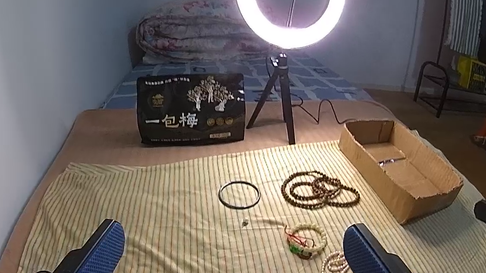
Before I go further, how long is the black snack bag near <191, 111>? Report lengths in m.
about 0.239 m
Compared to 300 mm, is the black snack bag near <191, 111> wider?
no
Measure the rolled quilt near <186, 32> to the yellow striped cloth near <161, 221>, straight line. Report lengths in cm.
about 107.7 cm
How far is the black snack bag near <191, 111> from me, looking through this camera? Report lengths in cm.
about 56.8 cm
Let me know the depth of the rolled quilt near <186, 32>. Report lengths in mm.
about 1215 mm
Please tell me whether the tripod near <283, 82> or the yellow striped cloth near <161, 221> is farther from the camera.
the tripod
